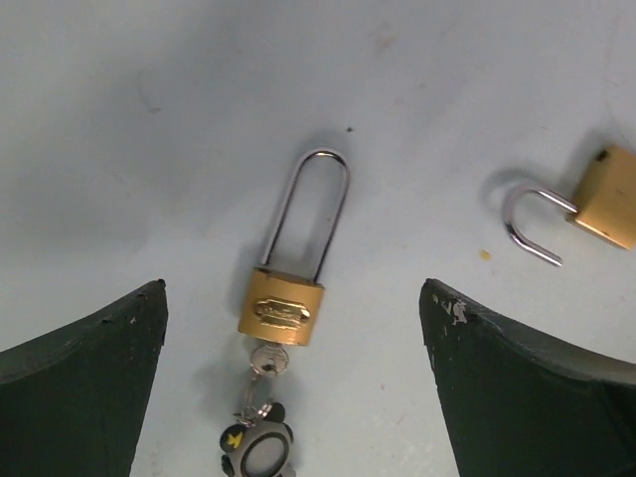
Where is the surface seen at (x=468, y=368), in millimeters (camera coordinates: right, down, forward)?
(38, 33, 109)

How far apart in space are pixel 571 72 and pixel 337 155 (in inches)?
4.32

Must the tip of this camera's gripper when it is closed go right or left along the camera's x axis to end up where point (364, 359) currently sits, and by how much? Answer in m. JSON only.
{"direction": "right", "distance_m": 0.029}

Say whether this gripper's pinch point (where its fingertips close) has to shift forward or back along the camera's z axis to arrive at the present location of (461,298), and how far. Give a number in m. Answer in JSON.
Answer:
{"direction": "back", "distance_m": 0.026}

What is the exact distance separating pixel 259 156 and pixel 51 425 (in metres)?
0.117

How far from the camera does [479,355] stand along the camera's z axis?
10.3cm

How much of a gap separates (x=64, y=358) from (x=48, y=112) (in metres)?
0.111

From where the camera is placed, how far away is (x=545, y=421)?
0.076 metres

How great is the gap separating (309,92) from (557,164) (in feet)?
0.378

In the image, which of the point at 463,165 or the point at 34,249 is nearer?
the point at 34,249

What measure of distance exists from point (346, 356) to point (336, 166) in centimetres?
8.3

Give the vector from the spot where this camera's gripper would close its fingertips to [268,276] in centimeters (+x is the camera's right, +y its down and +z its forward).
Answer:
(-1.0, -0.4, 1.6)

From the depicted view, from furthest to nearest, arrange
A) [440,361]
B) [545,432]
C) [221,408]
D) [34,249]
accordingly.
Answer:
[221,408], [34,249], [440,361], [545,432]

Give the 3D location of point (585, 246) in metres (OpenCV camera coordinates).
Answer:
(0.124, 0.004, 0.203)

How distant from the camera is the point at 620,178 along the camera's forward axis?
18.7 cm

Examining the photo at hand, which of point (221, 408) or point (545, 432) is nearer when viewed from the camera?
point (545, 432)

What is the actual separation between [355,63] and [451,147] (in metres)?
0.054

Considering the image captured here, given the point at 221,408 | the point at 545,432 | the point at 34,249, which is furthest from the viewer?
the point at 221,408

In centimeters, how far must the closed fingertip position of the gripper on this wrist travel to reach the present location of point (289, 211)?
4.0

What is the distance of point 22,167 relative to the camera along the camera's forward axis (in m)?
0.153

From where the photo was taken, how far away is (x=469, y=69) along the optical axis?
180 mm

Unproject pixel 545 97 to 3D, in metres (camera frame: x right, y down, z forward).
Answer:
(0.098, -0.061, 0.188)

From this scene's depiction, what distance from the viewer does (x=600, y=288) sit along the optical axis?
208 millimetres

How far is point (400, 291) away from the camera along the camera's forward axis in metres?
0.189

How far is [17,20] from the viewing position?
0.145 metres

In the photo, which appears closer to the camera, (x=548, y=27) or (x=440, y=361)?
(x=440, y=361)

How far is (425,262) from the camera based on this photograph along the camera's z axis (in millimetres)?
189
